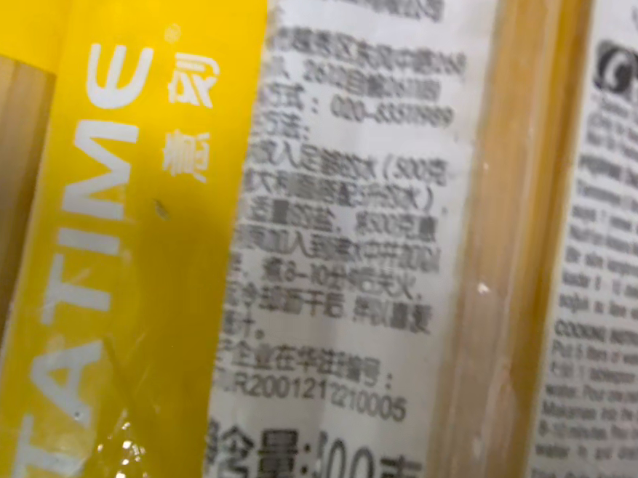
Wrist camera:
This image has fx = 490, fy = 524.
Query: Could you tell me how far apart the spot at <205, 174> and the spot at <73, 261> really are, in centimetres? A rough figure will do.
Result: It comes to 3 centimetres.
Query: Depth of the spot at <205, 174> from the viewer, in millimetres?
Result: It's roughly 104 millimetres from the lens.
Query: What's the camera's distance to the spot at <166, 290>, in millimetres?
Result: Close to 103 millimetres.
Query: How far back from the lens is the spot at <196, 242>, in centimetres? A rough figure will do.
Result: Roughly 10 centimetres from the viewpoint.
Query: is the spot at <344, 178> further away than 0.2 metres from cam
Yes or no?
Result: No
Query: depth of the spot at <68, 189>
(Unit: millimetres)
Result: 114 millimetres.
